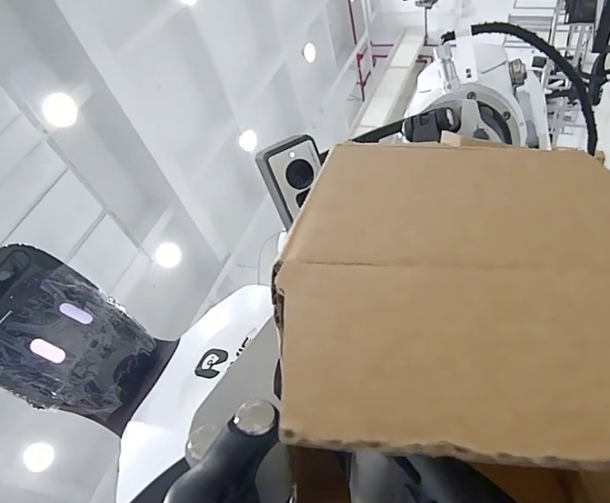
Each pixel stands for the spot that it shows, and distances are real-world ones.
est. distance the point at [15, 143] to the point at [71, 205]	0.7 m
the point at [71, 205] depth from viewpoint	4.4 m
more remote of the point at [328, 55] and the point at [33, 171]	the point at [328, 55]
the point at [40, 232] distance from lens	4.2 m
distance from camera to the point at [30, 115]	4.2 m
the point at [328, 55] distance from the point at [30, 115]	4.3 m
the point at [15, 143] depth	4.1 m
